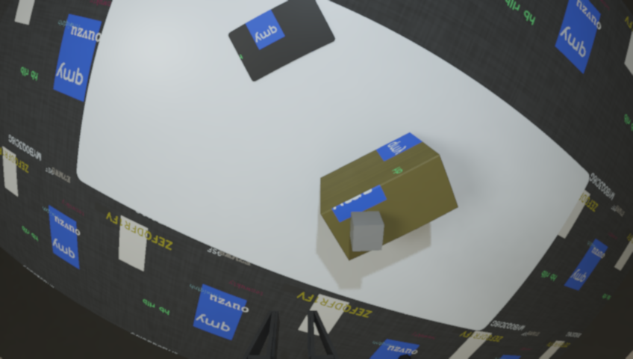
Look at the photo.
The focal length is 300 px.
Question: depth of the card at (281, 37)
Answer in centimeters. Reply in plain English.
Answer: The card at (281, 37) has a depth from the camera of 25.1 cm.

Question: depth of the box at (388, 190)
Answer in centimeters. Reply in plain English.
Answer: The box at (388, 190) has a depth from the camera of 21.6 cm.

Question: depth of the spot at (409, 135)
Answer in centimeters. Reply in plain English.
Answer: The spot at (409, 135) has a depth from the camera of 27.2 cm.

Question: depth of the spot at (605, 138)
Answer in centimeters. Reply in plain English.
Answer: The spot at (605, 138) has a depth from the camera of 27.7 cm.

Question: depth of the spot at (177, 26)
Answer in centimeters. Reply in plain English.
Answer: The spot at (177, 26) has a depth from the camera of 24.5 cm.

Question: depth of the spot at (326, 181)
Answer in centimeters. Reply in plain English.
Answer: The spot at (326, 181) has a depth from the camera of 27.9 cm.

